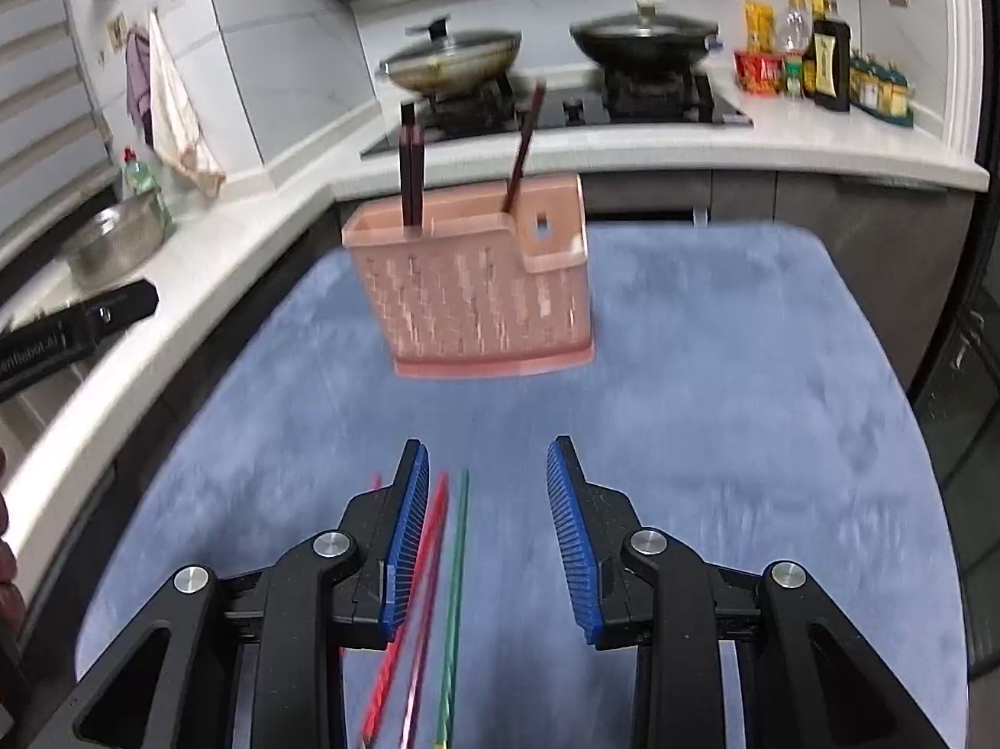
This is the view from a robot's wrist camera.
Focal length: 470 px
Camera directions only: what left/right, up/down and forward/back move takes the green chopstick located at (454, 588) to the pink slotted utensil holder located at (483, 299)? Round it.
1 inch right, 7 inches up, 4 inches forward
Is the width of the pink slotted utensil holder located at (483, 299) over 10 inches? Reply YES or NO.
NO
